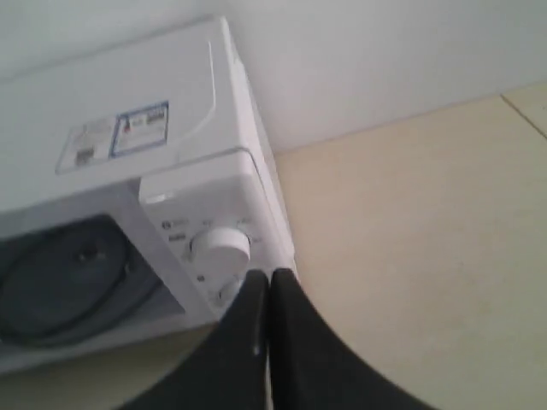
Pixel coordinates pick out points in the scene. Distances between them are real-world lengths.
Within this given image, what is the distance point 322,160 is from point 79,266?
0.374 metres

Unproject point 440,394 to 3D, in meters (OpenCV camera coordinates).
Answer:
(0.154, 0.190, 0.389)

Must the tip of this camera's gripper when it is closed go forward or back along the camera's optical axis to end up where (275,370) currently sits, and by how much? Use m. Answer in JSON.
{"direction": "back", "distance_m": 0.024}

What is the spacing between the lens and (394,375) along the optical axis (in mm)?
410

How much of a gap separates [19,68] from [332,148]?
45.4cm

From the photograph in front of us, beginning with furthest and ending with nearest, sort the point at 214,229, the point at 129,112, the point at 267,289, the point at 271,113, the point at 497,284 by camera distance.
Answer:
the point at 271,113 > the point at 497,284 > the point at 129,112 > the point at 214,229 > the point at 267,289

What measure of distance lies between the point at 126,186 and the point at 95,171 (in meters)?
0.037

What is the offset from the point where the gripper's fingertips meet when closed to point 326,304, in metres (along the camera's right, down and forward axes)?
(0.062, 0.102, 0.361)

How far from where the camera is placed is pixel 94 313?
483 millimetres

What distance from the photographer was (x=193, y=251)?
31.9 cm

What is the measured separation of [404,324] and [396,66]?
0.364 metres

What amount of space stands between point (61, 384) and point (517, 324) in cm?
49.5

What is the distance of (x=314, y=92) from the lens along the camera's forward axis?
2.060 ft

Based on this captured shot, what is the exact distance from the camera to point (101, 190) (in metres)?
0.308

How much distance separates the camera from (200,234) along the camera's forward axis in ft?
1.031

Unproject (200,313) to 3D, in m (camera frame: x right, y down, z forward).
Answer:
(-0.077, 0.137, 0.456)

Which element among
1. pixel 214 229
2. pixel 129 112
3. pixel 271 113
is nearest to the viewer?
pixel 214 229

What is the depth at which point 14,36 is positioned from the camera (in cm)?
52.0

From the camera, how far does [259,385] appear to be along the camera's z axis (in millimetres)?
65

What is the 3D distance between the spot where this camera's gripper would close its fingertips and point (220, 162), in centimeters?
18.6

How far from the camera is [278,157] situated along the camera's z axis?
0.697 m

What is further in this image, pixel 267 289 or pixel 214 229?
pixel 214 229

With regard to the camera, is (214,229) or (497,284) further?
(497,284)

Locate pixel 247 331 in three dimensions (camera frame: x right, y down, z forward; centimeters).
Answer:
(-0.5, 2.8, 8.3)

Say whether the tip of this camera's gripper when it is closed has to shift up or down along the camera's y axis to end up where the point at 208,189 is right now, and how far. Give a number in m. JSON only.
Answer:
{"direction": "up", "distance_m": 0.030}

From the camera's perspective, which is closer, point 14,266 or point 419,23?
point 14,266

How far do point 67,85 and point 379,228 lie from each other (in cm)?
40.2
